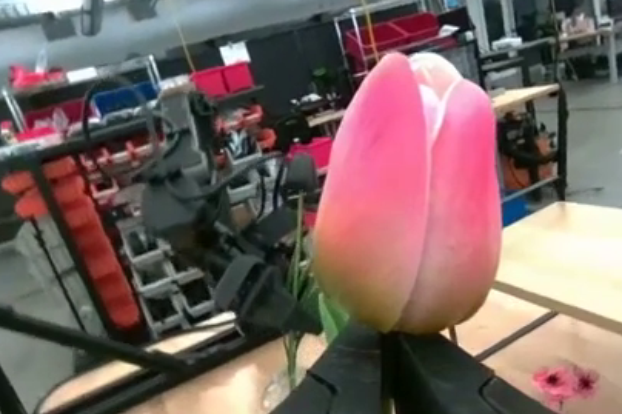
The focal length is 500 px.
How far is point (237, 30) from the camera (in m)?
4.711
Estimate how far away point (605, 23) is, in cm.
527.1
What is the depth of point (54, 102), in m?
3.903
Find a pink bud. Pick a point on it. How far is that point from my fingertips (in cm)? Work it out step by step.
Where the fingertips would meet: at (381, 332), depth ≈ 10.9 cm
Pink bud: at (408, 191), depth ≈ 8.4 cm
Ahead = object depth - fingertip depth = 8.4 - 10.9 = -2.5 cm
Right of the fingertips ≈ 0.2 cm
Down from the fingertips ≈ -2.8 cm
Total distance = √(ahead² + right² + down²) = √((-2.5)² + 0.2² + (-2.8)²) = 3.8 cm
